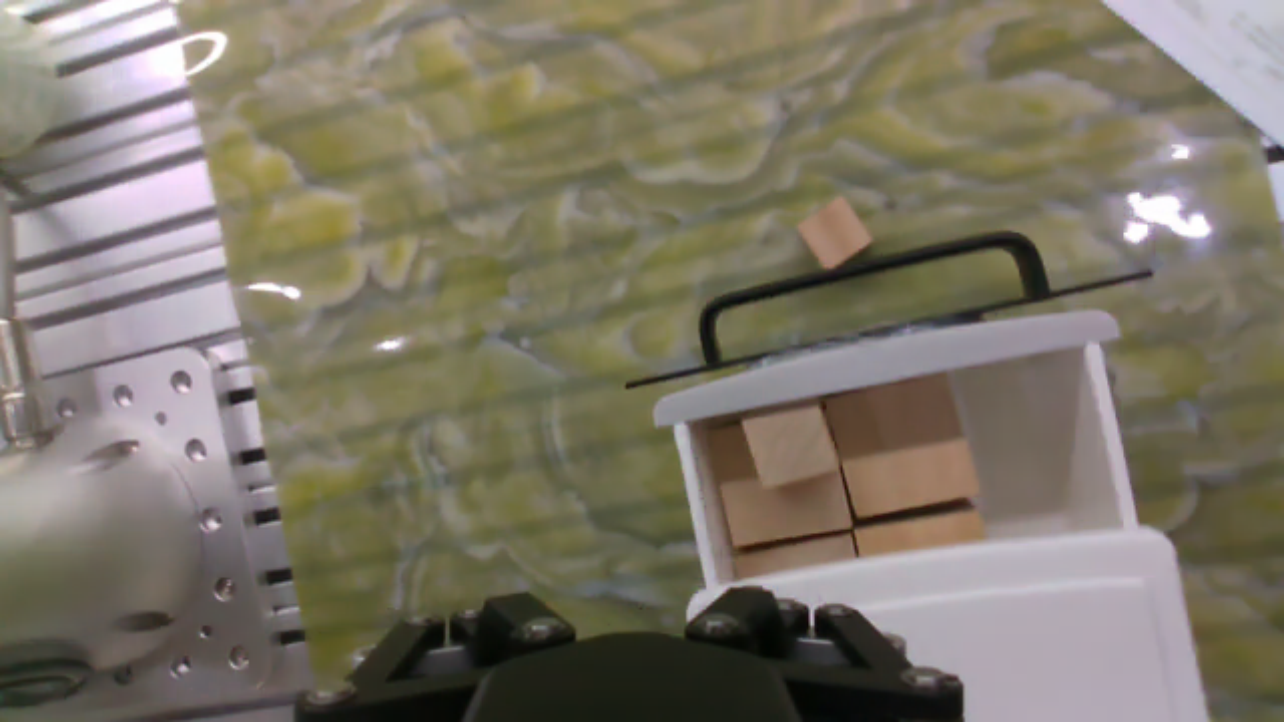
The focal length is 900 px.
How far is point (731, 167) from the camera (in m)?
0.525
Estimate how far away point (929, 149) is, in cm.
50.4
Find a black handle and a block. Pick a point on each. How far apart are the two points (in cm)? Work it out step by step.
Black handle: pixel (1010, 241), depth ≈ 35.0 cm
Block: pixel (787, 432), depth ≈ 34.2 cm
Difference across the image ≈ 11.3 cm
Depth difference = 35.0 − 34.2 = 0.8 cm
Distance = √(difference across the image² + depth difference²) = √(11.3² + 0.8²) = 11.3 cm
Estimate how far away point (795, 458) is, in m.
0.342
